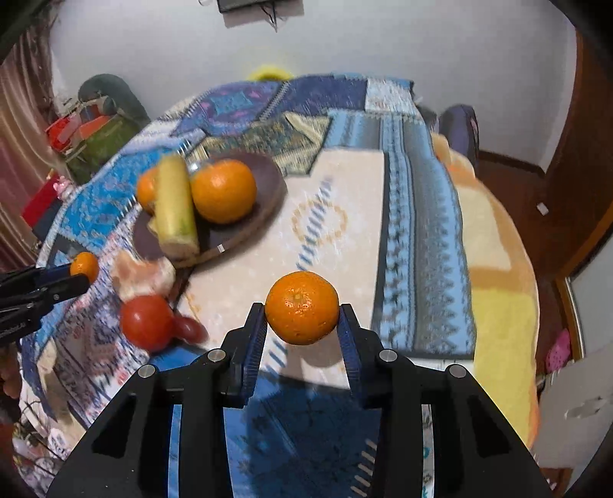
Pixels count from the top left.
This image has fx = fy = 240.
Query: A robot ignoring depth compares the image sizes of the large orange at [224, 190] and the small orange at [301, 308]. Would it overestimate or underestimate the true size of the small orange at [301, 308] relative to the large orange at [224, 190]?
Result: Overestimate.
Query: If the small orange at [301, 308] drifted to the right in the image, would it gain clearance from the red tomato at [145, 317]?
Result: Yes.
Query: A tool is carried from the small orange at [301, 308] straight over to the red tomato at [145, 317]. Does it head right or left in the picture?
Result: Left.
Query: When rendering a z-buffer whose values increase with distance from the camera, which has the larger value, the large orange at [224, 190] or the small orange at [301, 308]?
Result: The large orange.
